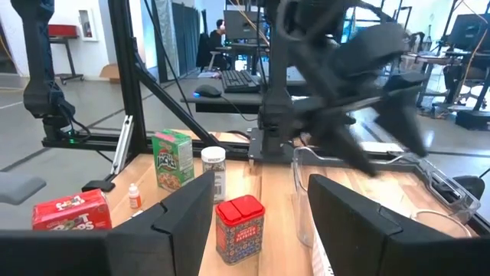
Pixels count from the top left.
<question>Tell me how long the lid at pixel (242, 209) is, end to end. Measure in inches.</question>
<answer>The span of the lid at pixel (242, 209) along its longest direction is 2.5 inches.</answer>
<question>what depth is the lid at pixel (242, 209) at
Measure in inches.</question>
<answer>The lid at pixel (242, 209) lies at roughly 14.0 inches from the camera.</answer>
